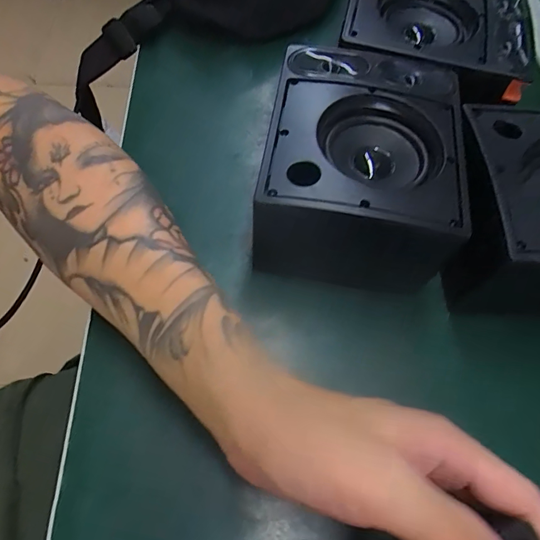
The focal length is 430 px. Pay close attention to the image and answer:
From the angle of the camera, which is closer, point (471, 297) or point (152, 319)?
point (152, 319)

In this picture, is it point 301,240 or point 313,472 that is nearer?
point 313,472

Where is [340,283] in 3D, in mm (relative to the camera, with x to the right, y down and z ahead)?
(48, 9, 295)

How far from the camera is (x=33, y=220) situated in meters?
0.248

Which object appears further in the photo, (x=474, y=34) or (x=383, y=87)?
(x=474, y=34)

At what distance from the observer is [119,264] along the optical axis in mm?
228

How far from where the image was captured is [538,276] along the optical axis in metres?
0.245

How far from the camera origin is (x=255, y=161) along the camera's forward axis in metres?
0.344

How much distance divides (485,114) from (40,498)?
45.8 cm

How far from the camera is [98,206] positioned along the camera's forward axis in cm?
23.6

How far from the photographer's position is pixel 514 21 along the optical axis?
1.073ft

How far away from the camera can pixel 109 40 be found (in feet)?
1.289

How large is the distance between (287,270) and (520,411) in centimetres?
19.9

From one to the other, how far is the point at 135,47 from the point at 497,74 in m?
0.311

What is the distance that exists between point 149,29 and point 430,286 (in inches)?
13.65

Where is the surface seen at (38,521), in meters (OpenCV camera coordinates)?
(-0.194, 0.211, 0.359)

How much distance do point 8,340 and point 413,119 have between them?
113.4 cm

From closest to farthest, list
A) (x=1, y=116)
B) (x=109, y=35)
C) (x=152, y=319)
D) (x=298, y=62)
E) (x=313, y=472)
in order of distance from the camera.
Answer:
(x=313, y=472) → (x=152, y=319) → (x=1, y=116) → (x=298, y=62) → (x=109, y=35)

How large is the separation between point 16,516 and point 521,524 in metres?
0.379

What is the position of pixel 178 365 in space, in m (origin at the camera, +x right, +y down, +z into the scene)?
(-0.045, 0.047, 0.211)

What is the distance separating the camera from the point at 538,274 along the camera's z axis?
0.797 ft

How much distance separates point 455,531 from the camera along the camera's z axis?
5.70 inches

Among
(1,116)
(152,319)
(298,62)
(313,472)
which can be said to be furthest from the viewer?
(298,62)
